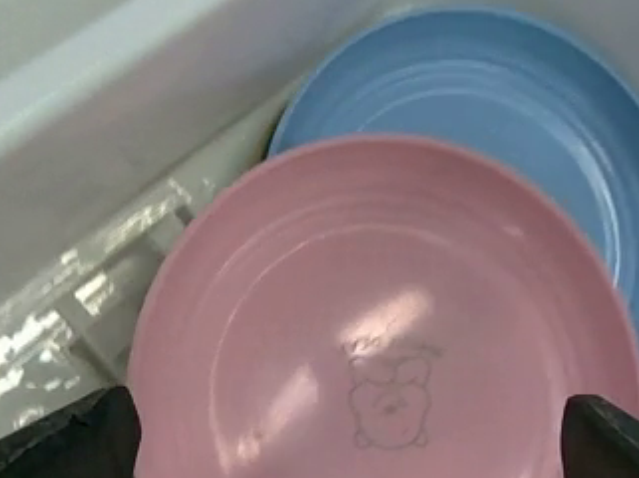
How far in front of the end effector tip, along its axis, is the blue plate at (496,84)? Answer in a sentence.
Only counting the approach direction, the blue plate at (496,84) is forward of the fingertip plane by 0.222m.

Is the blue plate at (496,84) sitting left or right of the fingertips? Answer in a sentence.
Compared with the jaws, the blue plate at (496,84) is off to the right.

